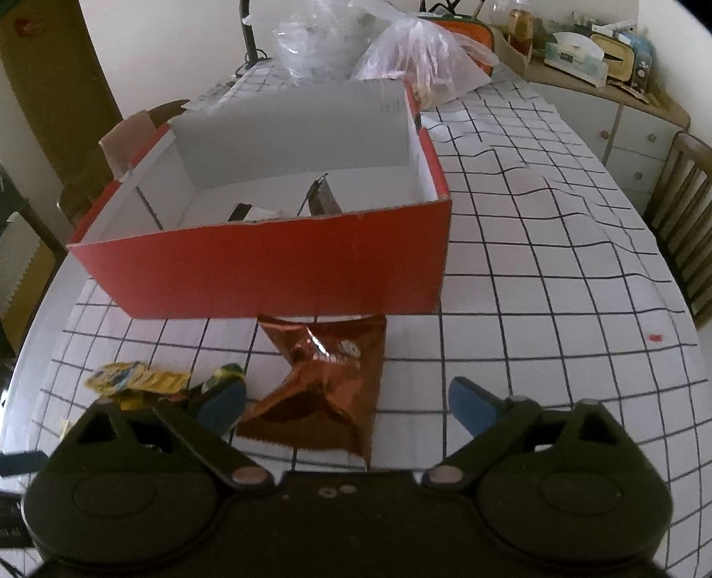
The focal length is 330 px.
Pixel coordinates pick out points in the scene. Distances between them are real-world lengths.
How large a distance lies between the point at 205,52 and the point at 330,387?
3.633 ft

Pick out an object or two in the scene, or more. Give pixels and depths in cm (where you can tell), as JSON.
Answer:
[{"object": "cluttered sideboard", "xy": [595, 57]}, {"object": "lamp stem", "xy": [248, 30], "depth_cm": 59.9}, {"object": "copper foil bag", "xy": [321, 386], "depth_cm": 17.2}]

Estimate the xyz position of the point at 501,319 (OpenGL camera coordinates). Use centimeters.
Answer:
(11.6, -1.3, -23.5)

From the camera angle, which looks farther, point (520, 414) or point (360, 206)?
point (360, 206)

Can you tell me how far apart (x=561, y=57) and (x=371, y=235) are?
85.8cm

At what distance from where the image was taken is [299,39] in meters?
0.463

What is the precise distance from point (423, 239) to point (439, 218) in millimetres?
16

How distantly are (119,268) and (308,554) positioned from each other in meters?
0.243

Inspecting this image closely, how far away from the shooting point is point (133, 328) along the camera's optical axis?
0.270m

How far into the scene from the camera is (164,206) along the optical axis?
31.7 centimetres

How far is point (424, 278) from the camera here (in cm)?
20.7

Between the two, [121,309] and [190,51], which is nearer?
[121,309]

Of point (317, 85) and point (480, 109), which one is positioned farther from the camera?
point (480, 109)

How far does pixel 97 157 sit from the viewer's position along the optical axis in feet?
1.897

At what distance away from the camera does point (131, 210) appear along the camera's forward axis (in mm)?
262

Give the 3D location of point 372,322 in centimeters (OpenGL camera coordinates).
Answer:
(1.6, -1.3, -23.3)

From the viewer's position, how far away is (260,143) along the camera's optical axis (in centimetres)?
33.8

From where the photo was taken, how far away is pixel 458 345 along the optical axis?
0.748ft
